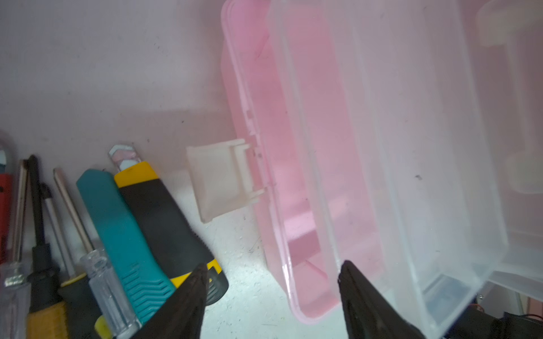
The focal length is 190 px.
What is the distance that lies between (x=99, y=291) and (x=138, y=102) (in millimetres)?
155

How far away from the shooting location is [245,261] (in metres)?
0.211

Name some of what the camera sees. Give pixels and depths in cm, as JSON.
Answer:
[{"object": "white latch", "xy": [217, 178], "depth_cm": 13.7}]

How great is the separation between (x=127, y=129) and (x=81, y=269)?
115mm

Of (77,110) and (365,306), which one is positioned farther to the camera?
(77,110)

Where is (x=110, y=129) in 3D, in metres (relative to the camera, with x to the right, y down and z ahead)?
(-0.148, -0.032, 0.173)

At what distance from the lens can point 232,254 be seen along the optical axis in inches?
8.11

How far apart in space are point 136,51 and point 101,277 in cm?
19.2

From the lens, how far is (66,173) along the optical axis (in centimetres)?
15.9

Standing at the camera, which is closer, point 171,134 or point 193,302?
point 193,302

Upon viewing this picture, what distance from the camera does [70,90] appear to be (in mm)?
164

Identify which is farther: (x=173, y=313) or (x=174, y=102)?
(x=174, y=102)

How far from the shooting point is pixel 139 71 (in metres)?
0.185

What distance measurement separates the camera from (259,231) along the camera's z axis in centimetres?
21.9

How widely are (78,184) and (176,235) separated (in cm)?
8.8

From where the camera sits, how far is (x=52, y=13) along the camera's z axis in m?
0.163

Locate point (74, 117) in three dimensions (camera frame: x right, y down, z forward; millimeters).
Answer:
(-172, -40, 163)

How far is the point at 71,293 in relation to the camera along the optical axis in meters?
0.144
